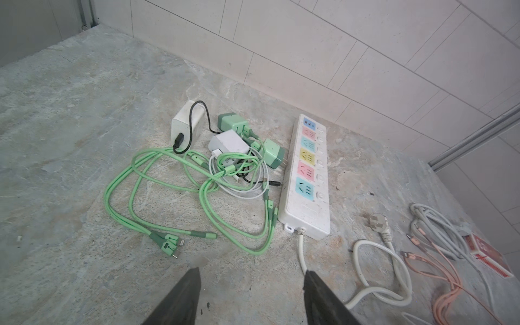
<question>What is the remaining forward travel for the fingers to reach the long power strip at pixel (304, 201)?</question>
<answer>Around 0.178 m to go.</answer>
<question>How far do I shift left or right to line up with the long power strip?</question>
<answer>Best guess: 0.087 m to the right.</answer>
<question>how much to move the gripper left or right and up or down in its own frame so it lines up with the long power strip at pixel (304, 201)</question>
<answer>Move 0.087 m to the right and 0.081 m down.</answer>
